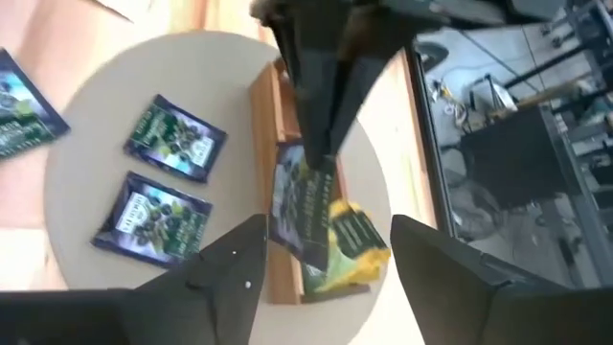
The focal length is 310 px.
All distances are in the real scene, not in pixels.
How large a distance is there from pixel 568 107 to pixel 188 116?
3.232 m

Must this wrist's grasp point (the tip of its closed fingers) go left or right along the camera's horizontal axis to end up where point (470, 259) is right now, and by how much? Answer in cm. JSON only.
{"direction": "right", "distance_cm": 2.8}

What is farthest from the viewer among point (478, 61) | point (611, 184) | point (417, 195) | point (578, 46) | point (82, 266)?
point (478, 61)

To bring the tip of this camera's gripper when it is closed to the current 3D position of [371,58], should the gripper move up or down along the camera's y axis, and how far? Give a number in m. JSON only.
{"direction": "up", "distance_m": 0.066}

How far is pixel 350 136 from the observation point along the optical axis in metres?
0.436

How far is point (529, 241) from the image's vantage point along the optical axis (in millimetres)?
2455

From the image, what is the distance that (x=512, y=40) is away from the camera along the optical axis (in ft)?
12.964

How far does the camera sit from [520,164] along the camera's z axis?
6.633 ft

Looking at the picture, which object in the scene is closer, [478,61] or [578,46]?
[578,46]

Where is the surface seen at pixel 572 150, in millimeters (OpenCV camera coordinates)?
(1816, -153, 2093)

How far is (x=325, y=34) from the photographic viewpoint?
0.117 meters

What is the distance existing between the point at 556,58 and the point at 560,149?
1464mm

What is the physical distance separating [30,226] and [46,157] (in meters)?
0.052

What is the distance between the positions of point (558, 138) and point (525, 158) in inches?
9.90

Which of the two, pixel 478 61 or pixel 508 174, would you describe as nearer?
pixel 508 174

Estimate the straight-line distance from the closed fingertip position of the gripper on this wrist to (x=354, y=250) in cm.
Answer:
18.4

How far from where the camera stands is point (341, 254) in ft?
0.928

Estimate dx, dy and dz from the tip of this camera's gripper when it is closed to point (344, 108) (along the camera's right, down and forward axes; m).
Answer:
(0.007, -0.047, 0.029)

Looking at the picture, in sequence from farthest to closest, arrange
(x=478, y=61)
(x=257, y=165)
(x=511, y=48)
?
(x=511, y=48) → (x=478, y=61) → (x=257, y=165)

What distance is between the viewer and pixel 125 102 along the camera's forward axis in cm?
27.6

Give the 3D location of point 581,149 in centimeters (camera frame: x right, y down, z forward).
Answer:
(210.2, -18.6, 234.0)

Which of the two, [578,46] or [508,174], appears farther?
[578,46]

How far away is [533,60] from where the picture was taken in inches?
157.61

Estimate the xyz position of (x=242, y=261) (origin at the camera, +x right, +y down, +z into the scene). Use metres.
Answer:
(-0.015, 0.021, 0.074)

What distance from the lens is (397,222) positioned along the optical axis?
0.103 meters

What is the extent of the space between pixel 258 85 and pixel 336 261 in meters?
0.206

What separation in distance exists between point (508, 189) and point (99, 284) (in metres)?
2.396
